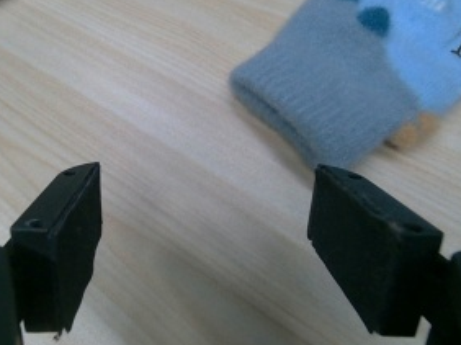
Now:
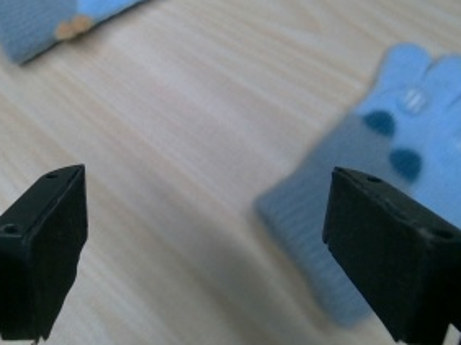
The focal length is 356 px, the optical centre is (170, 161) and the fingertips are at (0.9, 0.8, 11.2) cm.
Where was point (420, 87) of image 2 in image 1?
out of view
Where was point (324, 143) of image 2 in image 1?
[295, 17]
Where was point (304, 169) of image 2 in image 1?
[277, 40]
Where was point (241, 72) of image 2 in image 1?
out of view
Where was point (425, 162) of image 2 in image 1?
[394, 20]
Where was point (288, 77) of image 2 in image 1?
out of view
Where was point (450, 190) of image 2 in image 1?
[422, 40]
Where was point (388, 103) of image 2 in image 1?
out of view
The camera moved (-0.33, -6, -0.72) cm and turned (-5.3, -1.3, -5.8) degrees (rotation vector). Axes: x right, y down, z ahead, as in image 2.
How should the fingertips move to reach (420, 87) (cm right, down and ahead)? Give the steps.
Match in image 1: out of view, so can't triangulate
Depth by eye ≈ 15.4 cm
Right of the camera ≈ 11.0 cm
Down from the camera ≈ -3.2 cm
From the fingertips = (right, down, depth) - fingertips = (11.0, -3.2, 15.4) - (0.9, 0.8, 11.2) = (10.1, -4.0, 4.2) cm
Between the fingers? no
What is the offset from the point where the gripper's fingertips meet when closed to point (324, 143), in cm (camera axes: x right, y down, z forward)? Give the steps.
Match in image 1: (295, 17)
Lens distortion: small
With the camera's turn undone = (295, 17) rotated by (5.3, 1.3, 5.8) degrees = (326, -10)
Shift in y = -10 - 143 = -153 px
Pixels from centre = -10 - 161 = -171 px
Depth = (focal length · move down - pixels from centre · move ahead) / shift = (356 · (-6) - (-171) · (-0.72)) / (-153) = (-2136 - 123.12) / (-153) = -2259.12 / (-153) = 14.8 cm
Right of the camera = (x - centre x) · depth / focal length = (324 - 170) · 14.8 / 356 = 6.4 cm
Down from the camera = (y - centre y) · depth / focal length = (143 - 161) · 14.8 / 356 = -0.7 cm
From the fingertips = (right, down, depth) - fingertips = (6.4, -0.7, 14.8) - (0.9, 0.8, 11.2) = (5.5, -1.5, 3.6) cm
Between the fingers? no
